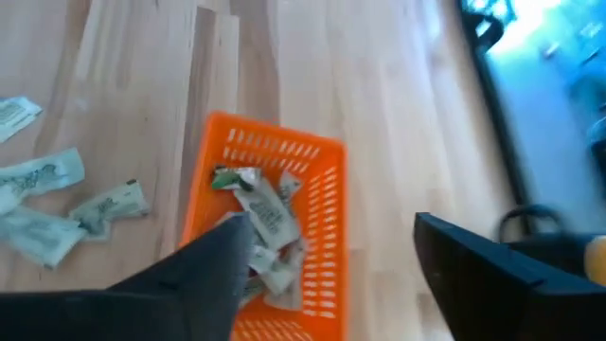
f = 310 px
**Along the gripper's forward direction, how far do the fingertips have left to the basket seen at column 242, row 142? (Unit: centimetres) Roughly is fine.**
~14 cm

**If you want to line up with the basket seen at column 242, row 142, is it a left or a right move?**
Left

